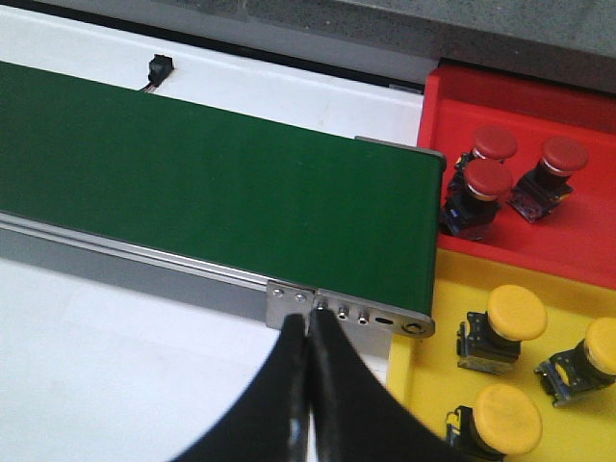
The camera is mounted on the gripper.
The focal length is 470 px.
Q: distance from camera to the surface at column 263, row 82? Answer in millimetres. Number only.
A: 554
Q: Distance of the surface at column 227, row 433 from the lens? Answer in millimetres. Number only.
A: 67
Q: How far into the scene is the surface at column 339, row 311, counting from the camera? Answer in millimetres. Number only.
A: 316
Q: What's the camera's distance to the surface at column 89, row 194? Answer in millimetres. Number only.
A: 346
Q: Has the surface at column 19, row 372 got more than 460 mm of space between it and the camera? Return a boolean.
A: False
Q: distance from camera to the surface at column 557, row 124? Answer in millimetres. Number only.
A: 533
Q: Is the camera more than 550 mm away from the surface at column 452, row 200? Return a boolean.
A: False
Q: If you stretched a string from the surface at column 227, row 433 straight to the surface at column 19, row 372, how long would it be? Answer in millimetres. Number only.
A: 338
